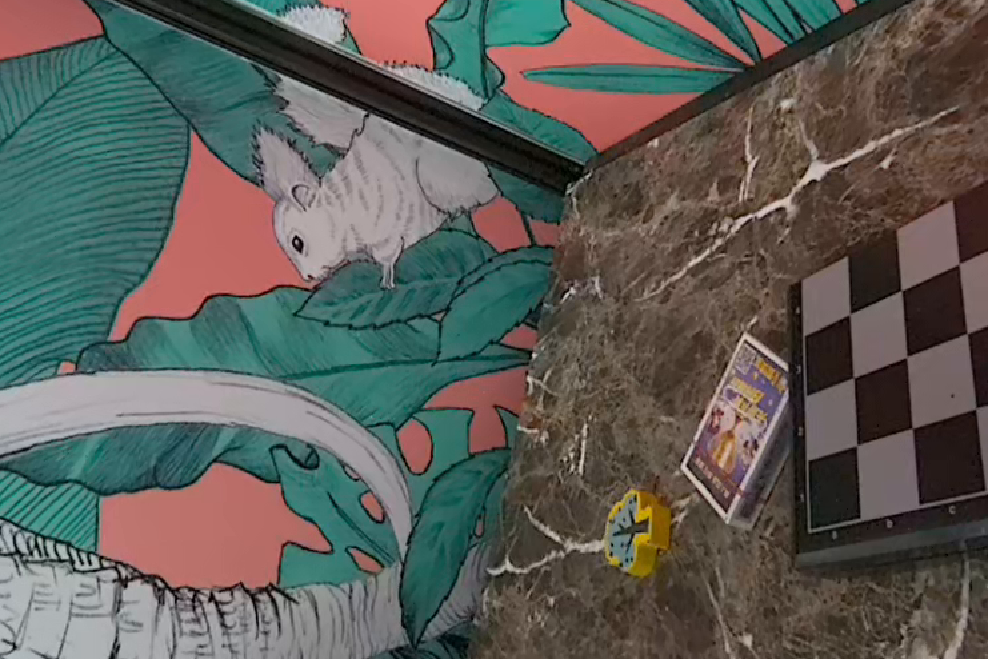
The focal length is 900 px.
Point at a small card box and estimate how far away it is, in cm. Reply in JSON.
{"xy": [743, 439], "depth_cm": 50.6}
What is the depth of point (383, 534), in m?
0.797
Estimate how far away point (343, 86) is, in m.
0.838
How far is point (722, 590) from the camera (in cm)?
51.1
